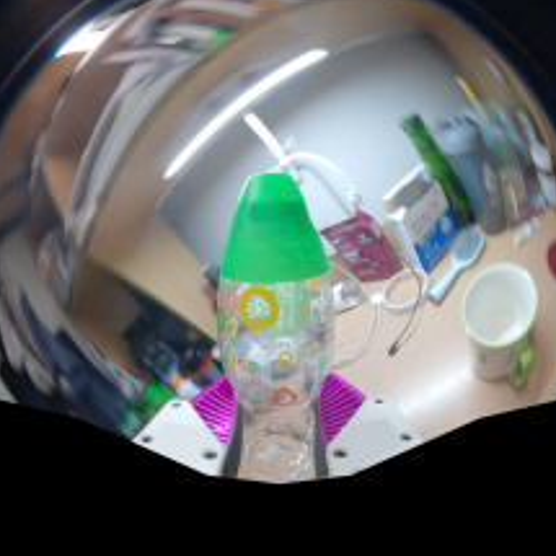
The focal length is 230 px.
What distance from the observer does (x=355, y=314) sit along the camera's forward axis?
426 millimetres

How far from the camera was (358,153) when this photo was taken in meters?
0.494

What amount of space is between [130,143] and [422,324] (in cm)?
46.9

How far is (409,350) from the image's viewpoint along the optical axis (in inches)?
10.69

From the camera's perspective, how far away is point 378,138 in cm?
46.0

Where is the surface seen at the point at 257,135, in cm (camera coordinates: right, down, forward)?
(-5.6, -37.9, 51.5)

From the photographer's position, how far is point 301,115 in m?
0.468

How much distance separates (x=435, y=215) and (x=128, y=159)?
1.594 feet

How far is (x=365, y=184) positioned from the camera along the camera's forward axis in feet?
1.743

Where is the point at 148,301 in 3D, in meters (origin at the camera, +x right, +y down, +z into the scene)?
(-0.501, 0.090, 0.772)

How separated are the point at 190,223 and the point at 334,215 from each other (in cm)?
44.7

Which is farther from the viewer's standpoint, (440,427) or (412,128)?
(412,128)

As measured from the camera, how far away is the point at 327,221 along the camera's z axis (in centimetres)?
60.0

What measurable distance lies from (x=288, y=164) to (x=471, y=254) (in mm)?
349

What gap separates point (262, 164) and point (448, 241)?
0.486 m

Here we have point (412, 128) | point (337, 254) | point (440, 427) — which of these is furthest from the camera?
point (337, 254)

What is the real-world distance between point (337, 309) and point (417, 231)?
0.226 metres

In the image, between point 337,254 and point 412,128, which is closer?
point 412,128

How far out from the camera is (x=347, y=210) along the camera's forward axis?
1.886 ft

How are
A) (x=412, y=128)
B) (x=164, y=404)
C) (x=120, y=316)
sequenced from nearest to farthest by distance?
(x=412, y=128)
(x=164, y=404)
(x=120, y=316)

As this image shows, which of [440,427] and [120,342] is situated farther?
[120,342]

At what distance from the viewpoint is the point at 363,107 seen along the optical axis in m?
0.423

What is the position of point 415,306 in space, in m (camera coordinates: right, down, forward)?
(0.214, 0.044, 0.306)
